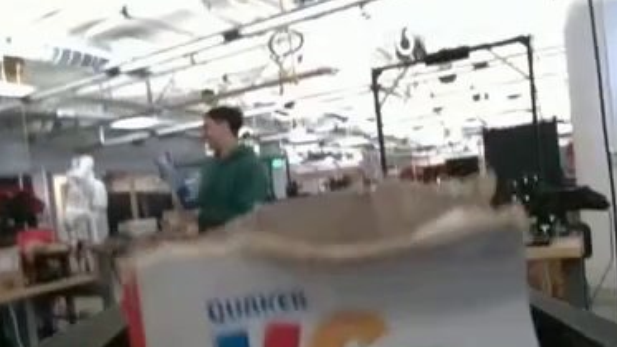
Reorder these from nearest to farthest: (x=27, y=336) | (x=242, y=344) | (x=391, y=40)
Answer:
(x=242, y=344), (x=27, y=336), (x=391, y=40)

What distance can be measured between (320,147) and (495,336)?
4.619m

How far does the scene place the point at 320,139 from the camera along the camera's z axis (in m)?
4.682

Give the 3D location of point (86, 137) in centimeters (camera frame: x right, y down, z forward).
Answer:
(-208.8, -33.1, 489.9)

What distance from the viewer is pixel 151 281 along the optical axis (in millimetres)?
70

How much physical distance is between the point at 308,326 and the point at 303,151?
4.619 meters

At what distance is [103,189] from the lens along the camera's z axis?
3567 mm

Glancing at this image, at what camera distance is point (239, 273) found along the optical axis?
70mm

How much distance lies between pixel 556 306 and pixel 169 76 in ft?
16.532

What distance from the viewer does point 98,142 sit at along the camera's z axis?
16.071 feet

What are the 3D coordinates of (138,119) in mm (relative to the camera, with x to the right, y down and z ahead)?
(-1590, -494, 4890)

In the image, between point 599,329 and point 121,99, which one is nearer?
point 599,329

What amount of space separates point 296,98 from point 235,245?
15.173ft

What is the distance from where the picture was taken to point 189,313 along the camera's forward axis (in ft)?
0.230

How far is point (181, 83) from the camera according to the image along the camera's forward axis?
4.871 m

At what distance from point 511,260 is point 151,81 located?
5.090m

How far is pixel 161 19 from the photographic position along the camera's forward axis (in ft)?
14.909

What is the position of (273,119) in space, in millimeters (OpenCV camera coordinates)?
(-313, -463, 4690)

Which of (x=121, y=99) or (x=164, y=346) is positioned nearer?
(x=164, y=346)

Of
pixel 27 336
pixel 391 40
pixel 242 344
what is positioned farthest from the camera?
pixel 391 40

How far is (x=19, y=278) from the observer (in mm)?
3053

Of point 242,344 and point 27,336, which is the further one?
point 27,336

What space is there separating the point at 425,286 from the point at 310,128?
15.171ft
